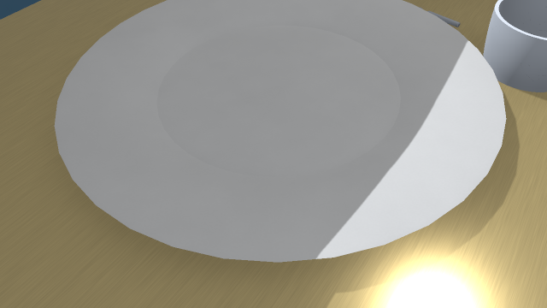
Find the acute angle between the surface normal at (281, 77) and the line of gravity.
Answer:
Approx. 0°.
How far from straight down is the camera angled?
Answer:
Approx. 44°.
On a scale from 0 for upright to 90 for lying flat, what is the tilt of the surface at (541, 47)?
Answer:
Approx. 2°.
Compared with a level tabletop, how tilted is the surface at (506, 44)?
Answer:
Approx. 86°.
